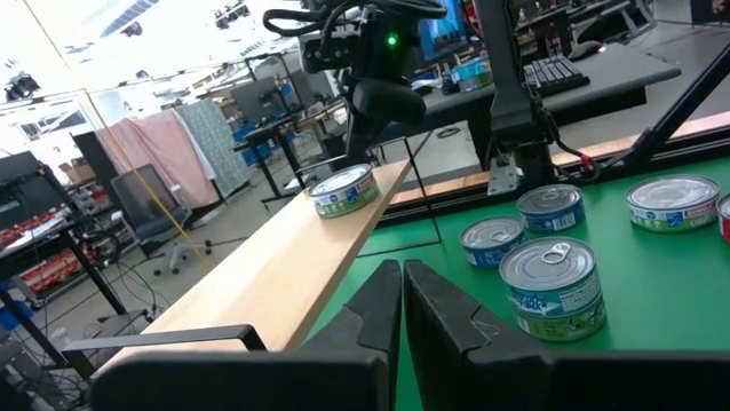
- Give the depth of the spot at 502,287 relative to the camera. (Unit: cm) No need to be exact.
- 44 cm
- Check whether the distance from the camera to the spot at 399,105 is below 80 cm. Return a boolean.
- true
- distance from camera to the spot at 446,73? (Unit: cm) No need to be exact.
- 102 cm
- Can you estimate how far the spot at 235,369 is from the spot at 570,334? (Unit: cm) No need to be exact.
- 37 cm
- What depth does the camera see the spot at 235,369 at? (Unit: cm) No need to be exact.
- 3 cm
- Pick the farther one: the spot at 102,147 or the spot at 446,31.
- the spot at 102,147
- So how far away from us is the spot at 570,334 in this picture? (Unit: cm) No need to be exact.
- 33 cm
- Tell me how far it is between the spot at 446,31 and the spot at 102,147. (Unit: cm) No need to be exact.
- 382 cm
